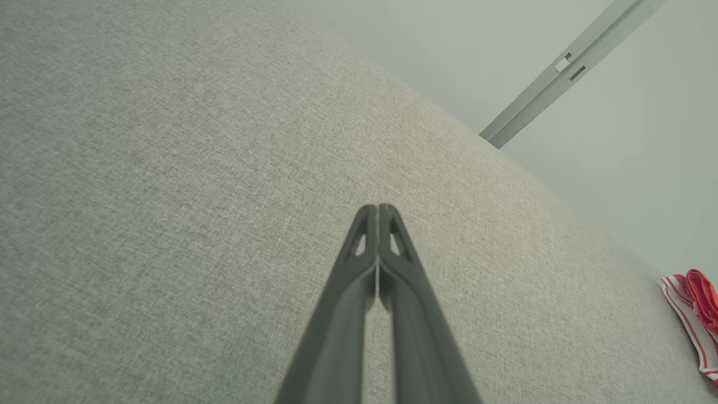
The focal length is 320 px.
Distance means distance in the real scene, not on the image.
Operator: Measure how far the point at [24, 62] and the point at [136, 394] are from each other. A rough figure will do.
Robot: The point at [24, 62] and the point at [136, 394] are 18 cm apart.
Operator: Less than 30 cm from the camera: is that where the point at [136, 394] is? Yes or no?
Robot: yes
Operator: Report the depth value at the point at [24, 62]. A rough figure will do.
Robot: The point at [24, 62] is at a depth of 16 cm.
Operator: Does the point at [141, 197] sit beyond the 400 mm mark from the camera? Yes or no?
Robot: no
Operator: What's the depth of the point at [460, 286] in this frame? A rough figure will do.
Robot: The estimated depth of the point at [460, 286] from the camera is 23 cm.
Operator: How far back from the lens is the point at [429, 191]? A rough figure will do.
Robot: The range from the camera to the point at [429, 191] is 27 cm.
